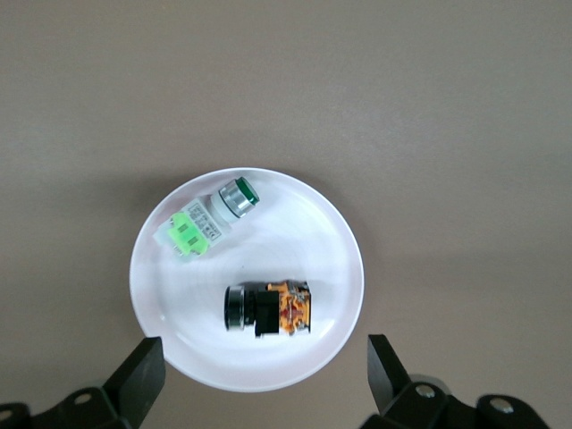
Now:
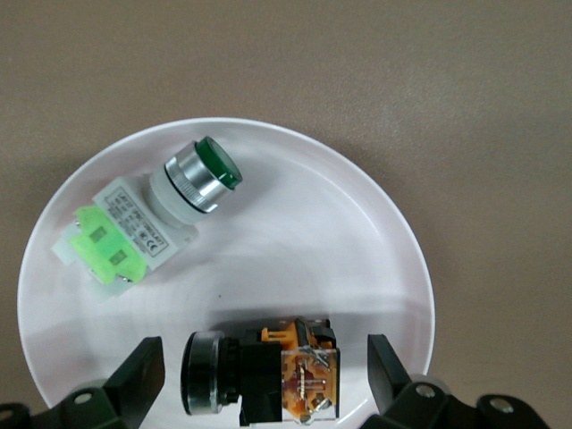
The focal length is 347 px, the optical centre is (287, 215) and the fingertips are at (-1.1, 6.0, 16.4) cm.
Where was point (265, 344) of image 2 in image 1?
[270, 291]
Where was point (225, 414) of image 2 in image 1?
[247, 331]
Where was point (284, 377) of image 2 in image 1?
[280, 309]
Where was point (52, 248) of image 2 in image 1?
[152, 236]
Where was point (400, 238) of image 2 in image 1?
[346, 234]
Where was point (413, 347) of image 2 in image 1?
[353, 296]
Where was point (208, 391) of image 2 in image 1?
[239, 317]
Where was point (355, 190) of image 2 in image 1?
[321, 207]
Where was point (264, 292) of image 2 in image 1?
[269, 264]
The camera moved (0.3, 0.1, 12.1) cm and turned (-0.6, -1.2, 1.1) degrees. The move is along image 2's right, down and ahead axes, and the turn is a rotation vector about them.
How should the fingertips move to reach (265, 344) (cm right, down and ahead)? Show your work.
Match in image 1: (270, 291)
Lens distortion: small
Corrected for the turn = (270, 291) rotated by (0.6, 1.2, -1.1) degrees = (279, 287)
Disparity in y = 287 - 344 = -57 px
Pixels from centre = 287 - 215 = 72 px
Depth = (focal length * move down - pixels from centre * move ahead) / disparity = (347 * 0.1 - 72 * 12.1) / (-57) = (34.7 - 871.2) / (-57) = -836.5 / (-57) = 14.7 cm
Right of the camera = (x - centre x) * depth / focal length = (265 - 287) * 14.7 / 347 = -0.9 cm
Down from the camera = (y - centre y) * depth / focal length = (344 - 215) * 14.7 / 347 = 5.5 cm
Offset = (right, down, depth) - fingertips = (-0.9, 5.5, 14.7) - (-1.1, 6.0, 16.4) = (0.2, -0.5, -1.7) cm
Would closing now pinch that exact spot? yes
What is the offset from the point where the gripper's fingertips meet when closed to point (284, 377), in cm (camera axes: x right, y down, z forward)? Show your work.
Match in image 1: (280, 309)
Lens distortion: small
Corrected for the turn = (280, 309) rotated by (0.6, 1.2, -1.1) degrees = (289, 305)
Disparity in y = 305 - 377 = -72 px
Pixels from centre = 305 - 215 = 90 px
Depth = (focal length * move down - pixels from centre * move ahead) / disparity = (347 * 0.1 - 90 * 12.1) / (-72) = (34.7 - 1089) / (-72) = -1054.3 / (-72) = 14.6 cm
Right of the camera = (x - centre x) * depth / focal length = (284 - 287) * 14.6 / 347 = -0.1 cm
Down from the camera = (y - centre y) * depth / focal length = (377 - 215) * 14.6 / 347 = 6.8 cm
Offset = (right, down, depth) - fingertips = (-0.1, 6.8, 14.6) - (-1.1, 6.0, 16.4) = (1.0, 0.8, -1.8) cm
Would closing now pinch that exact spot? yes
